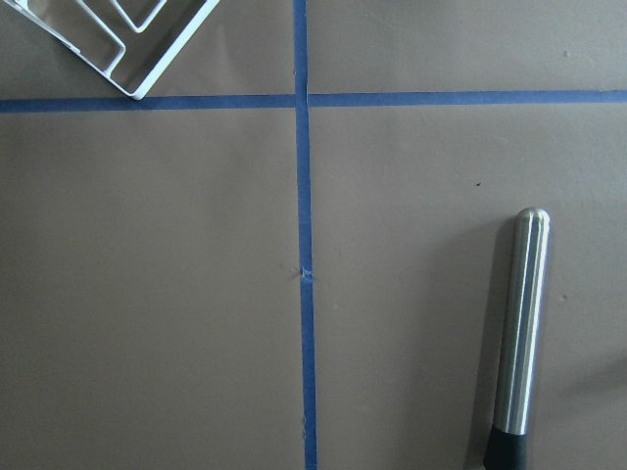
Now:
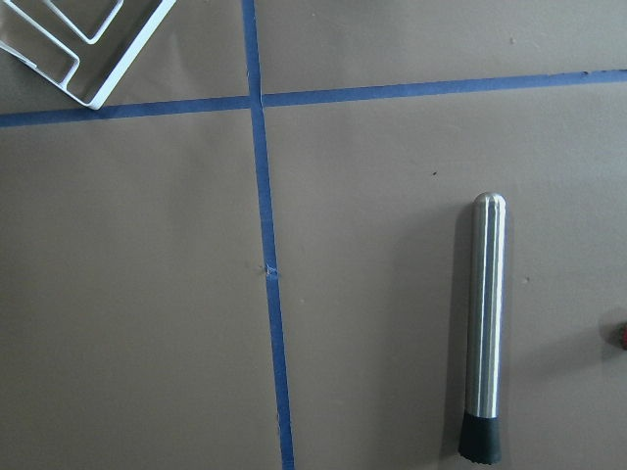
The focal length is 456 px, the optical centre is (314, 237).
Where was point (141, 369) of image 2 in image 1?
[169, 365]
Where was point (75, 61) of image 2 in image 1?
[121, 49]
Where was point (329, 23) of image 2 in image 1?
[381, 25]
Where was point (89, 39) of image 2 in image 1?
[137, 27]
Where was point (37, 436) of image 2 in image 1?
[61, 425]
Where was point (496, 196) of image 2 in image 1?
[540, 212]
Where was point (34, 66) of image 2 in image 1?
[78, 51]
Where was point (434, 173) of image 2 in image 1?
[477, 184]
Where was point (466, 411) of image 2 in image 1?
[494, 426]
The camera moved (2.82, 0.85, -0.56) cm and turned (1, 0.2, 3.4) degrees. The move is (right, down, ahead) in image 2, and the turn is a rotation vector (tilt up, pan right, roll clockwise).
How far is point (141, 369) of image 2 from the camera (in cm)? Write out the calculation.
In image 1: (169, 365)
Lens distortion: small
With the camera's turn undone = (169, 365) rotated by (-1, -0.2, -3.4) degrees = (175, 382)
Disparity in x = 175 - 141 = 34 px
Pixels from centre = 175 - 314 = -139 px
Depth = (focal length · move right - pixels from centre · move ahead) / disparity = (456 · 2.82 - (-139) · (-0.56)) / 34 = (1285.92 - 77.84) / 34 = 1208.08 / 34 = 35.5 cm
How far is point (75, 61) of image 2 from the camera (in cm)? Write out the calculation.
In image 1: (121, 49)
Lens distortion: small
With the camera's turn undone = (121, 49) rotated by (-1, -0.2, -3.4) degrees = (110, 70)
Disparity in x = 110 - 75 = 35 px
Pixels from centre = 110 - 314 = -204 px
Depth = (focal length · move right - pixels from centre · move ahead) / disparity = (456 · 2.82 - (-204) · (-0.56)) / 35 = (1285.92 - 114.24) / 35 = 1171.68 / 35 = 33.5 cm
